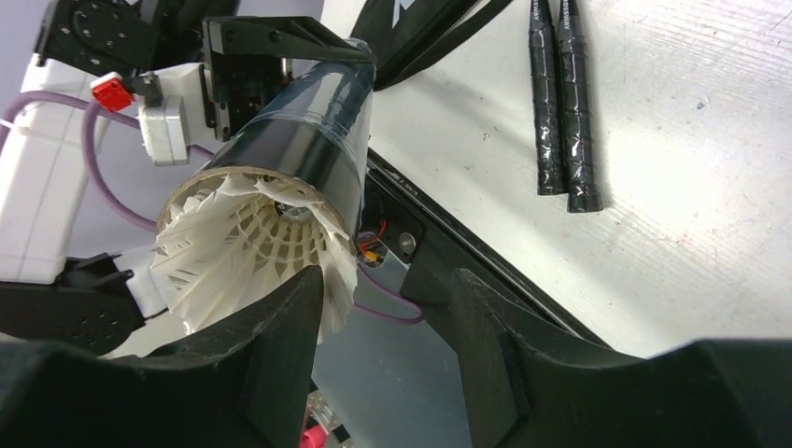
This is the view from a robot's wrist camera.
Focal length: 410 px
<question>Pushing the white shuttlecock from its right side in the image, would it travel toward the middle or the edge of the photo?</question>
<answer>The edge.</answer>
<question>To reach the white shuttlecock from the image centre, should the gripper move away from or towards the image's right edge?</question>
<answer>Away from.</answer>
